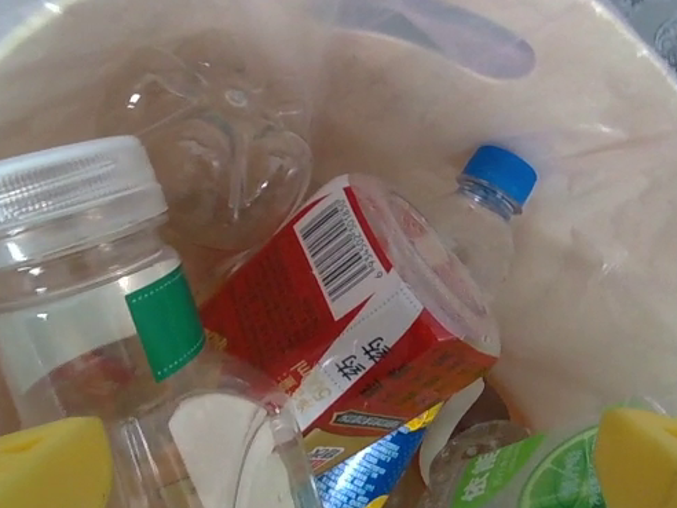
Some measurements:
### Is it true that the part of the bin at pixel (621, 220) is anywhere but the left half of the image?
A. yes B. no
A. yes

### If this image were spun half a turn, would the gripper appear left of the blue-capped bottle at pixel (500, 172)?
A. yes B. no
B. no

